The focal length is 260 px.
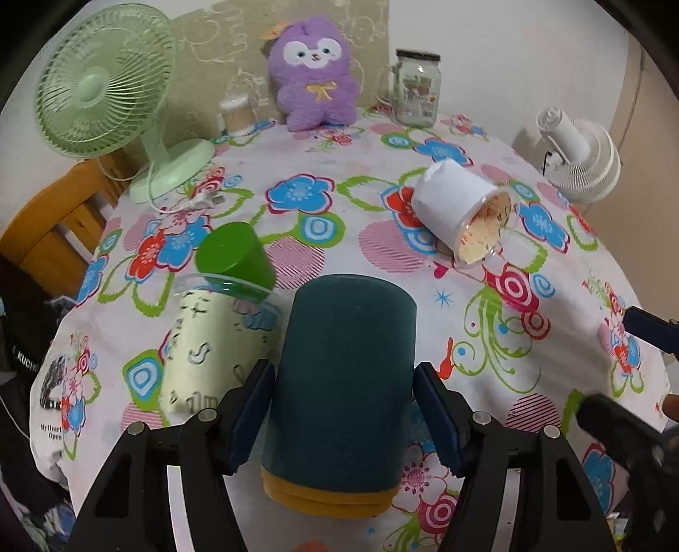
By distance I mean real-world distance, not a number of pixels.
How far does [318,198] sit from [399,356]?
0.674 feet

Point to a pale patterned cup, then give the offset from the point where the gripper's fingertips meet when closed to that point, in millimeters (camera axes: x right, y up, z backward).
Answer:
(208, 344), offset (-61, 12, 23)

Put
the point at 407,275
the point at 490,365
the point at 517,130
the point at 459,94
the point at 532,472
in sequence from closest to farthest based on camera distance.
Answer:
the point at 532,472 < the point at 490,365 < the point at 407,275 < the point at 459,94 < the point at 517,130

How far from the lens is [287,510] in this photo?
0.115 metres

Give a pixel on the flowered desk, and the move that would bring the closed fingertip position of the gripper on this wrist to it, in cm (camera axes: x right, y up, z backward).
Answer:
[531,382], offset (13.9, -2.9, -1.6)

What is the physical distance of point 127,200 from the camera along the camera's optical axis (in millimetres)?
311

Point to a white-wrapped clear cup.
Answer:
[463, 208]

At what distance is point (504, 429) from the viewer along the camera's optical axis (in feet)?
0.209

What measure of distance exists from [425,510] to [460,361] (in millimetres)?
102

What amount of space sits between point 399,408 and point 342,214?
192 millimetres

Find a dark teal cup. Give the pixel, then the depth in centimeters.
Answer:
(346,382), 8.9 centimeters

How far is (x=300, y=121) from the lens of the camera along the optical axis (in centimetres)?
34.4

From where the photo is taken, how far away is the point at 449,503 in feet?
0.362

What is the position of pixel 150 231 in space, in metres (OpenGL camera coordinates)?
(-0.239, 0.081, -0.255)

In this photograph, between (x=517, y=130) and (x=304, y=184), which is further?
(x=517, y=130)

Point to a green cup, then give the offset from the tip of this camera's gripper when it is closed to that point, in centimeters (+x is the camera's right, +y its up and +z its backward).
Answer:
[236,255], offset (-6.9, 6.1, -2.9)

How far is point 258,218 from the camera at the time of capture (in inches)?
9.62

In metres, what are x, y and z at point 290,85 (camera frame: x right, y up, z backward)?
(-0.081, 0.326, -0.303)

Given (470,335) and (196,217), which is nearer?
(470,335)

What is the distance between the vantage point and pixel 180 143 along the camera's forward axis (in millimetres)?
353

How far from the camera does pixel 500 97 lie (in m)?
0.436

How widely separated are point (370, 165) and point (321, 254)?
0.153 metres
